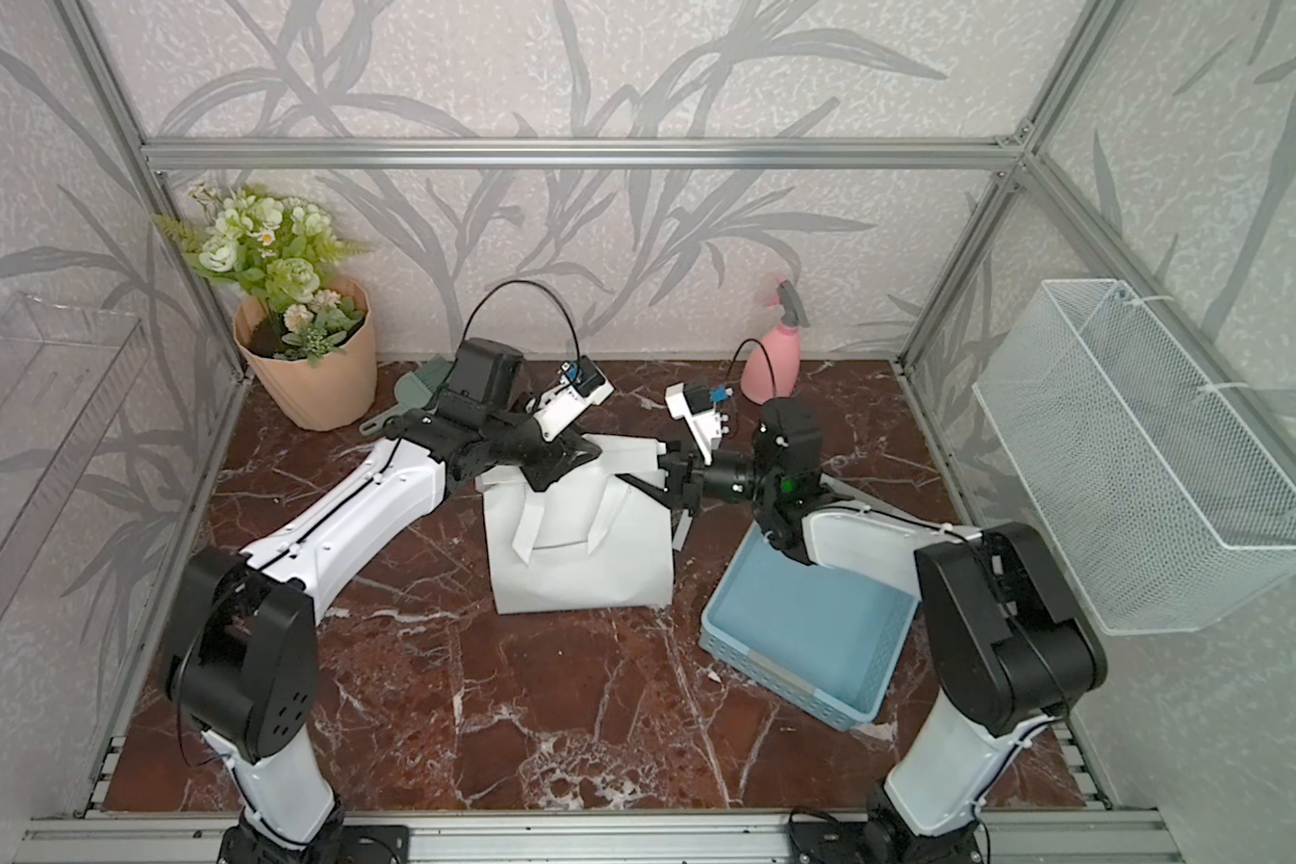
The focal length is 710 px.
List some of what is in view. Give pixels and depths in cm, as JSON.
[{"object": "white wire mesh basket", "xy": [1171, 522], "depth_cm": 62.2}, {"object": "artificial green white plant", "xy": [284, 247], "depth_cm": 96.0}, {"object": "beige ribbed flower pot", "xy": [326, 392], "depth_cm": 104.9}]
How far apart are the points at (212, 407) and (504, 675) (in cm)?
69.8
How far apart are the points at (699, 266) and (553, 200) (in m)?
0.266
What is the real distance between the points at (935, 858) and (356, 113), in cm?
107.5
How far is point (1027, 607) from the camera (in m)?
0.536
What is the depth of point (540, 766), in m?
0.815
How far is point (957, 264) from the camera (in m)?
1.098
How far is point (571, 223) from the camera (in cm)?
107.8
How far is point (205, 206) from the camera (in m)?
0.956
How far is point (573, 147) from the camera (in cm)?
97.6
